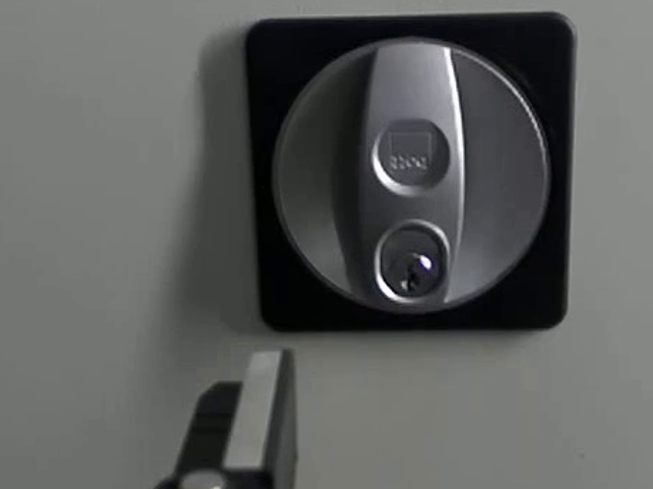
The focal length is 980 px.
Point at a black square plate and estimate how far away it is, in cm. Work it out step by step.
Position in the image: (548, 307)
Edges: (251, 174), (570, 172)
Size in pixels = √((570 − 251)² + (174 − 172)²) = 319 px
Real size ≈ 9.3 cm
Depth = focal length × real size ÷ size in pixels = 980 × 9.3 ÷ 319 = 28.6 cm
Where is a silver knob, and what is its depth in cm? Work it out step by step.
Position in the image: (412, 178)
Edges: (309, 265), (514, 83)
Size in pixels = √((514 − 309)² + (265 − 83)²) = 274 px
Real size ≈ 7.8 cm
Depth = focal length × real size ÷ size in pixels = 980 × 7.8 ÷ 274 = 27.9 cm
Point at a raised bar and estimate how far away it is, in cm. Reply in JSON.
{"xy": [412, 79], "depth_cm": 27.1}
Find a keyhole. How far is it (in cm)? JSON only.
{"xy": [412, 267], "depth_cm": 27.6}
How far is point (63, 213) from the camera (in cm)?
29.8
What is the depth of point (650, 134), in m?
0.285
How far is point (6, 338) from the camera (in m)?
0.304
